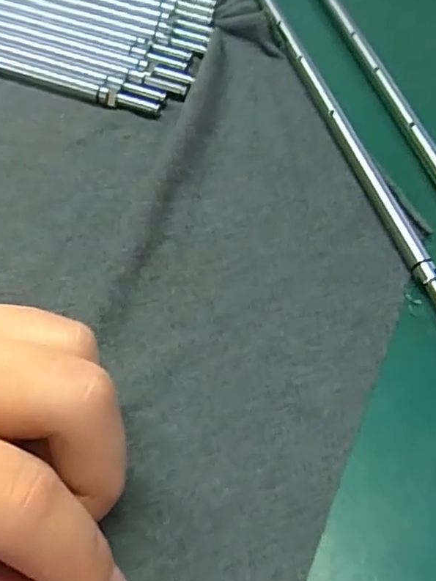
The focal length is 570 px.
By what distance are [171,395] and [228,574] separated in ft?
0.165

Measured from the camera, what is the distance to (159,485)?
15.8 cm

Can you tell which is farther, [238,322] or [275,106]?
[275,106]

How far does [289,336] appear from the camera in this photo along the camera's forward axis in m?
0.185

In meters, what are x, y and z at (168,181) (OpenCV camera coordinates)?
(-0.018, -0.041, 0.210)

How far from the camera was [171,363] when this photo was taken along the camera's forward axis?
0.177m

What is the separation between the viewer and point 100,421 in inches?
4.99

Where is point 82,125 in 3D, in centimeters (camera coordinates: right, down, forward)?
(-5.7, -6.9, 23.7)

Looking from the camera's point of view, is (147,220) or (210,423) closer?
(210,423)

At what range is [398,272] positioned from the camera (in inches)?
7.96

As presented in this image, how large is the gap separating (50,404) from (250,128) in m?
0.161

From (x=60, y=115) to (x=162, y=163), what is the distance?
0.059 metres

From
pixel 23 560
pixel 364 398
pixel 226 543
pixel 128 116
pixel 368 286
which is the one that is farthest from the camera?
pixel 128 116

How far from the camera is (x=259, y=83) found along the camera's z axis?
0.859 ft

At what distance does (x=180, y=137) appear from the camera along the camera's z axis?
223 mm

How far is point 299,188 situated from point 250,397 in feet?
0.295

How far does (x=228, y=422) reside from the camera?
0.168 m

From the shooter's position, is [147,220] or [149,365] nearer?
[149,365]

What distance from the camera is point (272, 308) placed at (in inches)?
7.51

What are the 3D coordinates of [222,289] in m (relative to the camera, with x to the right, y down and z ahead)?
(0.002, -0.001, 0.194)

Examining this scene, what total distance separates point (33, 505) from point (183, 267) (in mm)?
102

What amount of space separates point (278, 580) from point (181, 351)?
2.71 inches

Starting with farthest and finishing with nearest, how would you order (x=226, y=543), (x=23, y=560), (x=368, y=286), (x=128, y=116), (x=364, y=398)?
(x=128, y=116)
(x=368, y=286)
(x=364, y=398)
(x=226, y=543)
(x=23, y=560)
